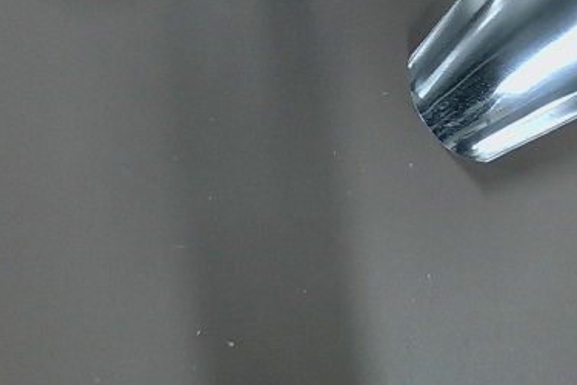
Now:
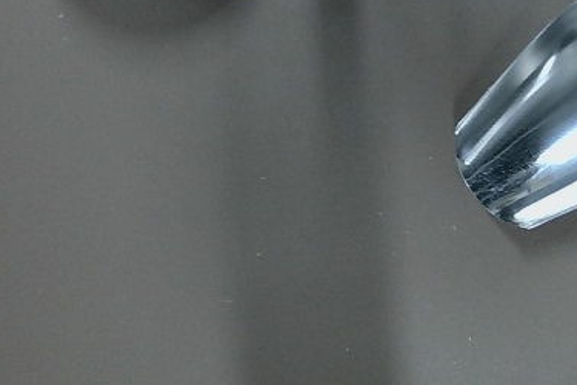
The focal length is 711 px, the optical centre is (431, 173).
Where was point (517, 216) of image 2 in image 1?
[475, 149]
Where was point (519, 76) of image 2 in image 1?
[473, 3]
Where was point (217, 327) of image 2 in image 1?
[171, 272]
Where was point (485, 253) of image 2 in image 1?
[443, 189]
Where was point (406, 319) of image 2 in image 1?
[365, 258]
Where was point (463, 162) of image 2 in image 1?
[418, 95]
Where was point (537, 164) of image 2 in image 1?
[494, 95]
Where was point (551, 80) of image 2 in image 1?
[506, 8]
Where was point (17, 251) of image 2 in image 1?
out of view
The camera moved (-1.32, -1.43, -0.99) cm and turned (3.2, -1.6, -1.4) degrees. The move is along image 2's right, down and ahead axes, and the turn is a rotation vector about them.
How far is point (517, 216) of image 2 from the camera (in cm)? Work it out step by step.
In image 1: (475, 149)
Lens distortion: small
Corrected for the turn = (475, 149) rotated by (-3.2, 1.6, 1.4) degrees = (495, 190)
Shift in y = 190 - 216 = -26 px
Pixels from centre = 190 - 173 = 17 px
Depth = (focal length · move down - pixels from centre · move ahead) / shift = (711 · (-1.43) - 17 · (-0.99)) / (-26) = (-1016.73 - (-16.83)) / (-26) = -999.9 / (-26) = 38.5 cm
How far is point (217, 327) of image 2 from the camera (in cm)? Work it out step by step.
In image 1: (171, 272)
Lens distortion: small
Corrected for the turn = (171, 272) rotated by (-3.2, 1.6, 1.4) degrees = (188, 305)
Shift in x = 188 - 217 = -29 px
Pixels from centre = 188 - 431 = -243 px
Depth = (focal length · move right - pixels from centre · move ahead) / shift = (711 · (-1.32) - (-243) · (-0.99)) / (-29) = (-938.52 - 240.57) / (-29) = -1179.09 / (-29) = 40.7 cm
